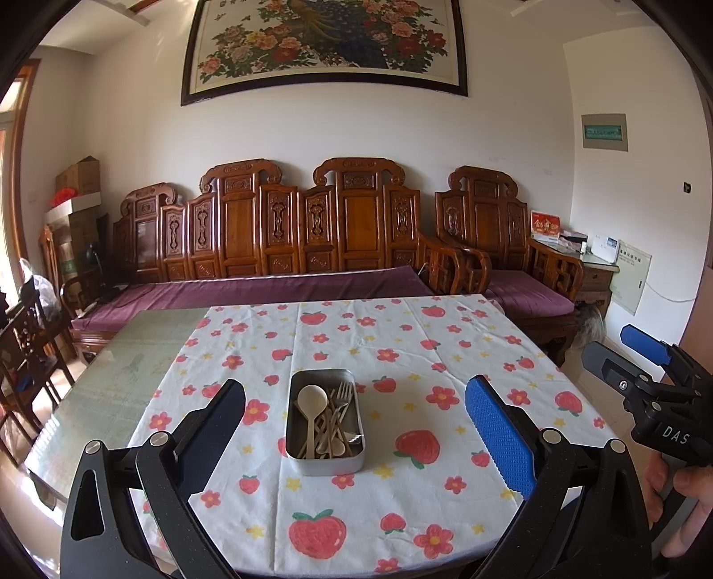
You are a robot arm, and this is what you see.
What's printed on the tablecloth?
Strawberries, red flowers and small yellow stars
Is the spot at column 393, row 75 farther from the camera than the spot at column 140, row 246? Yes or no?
no
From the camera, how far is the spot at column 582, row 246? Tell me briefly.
Roughly 142.9 centimetres from the viewpoint.
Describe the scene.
A room with carved dark wooden seats with purple cushions along a white wall, under a large framed picture of flowers. In front is a table with a printed white cloth and a tray of spoons and forks on it. Black gripper jaws reach in from the bottom, and a hand holds another gripper device at the right.
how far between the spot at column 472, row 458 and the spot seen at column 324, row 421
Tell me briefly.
approx 27.1 centimetres
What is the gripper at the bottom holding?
Nothing, it's empty
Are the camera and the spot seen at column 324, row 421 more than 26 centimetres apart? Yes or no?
yes
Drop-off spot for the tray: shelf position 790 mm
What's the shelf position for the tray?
The tray's shelf position is 790 mm.
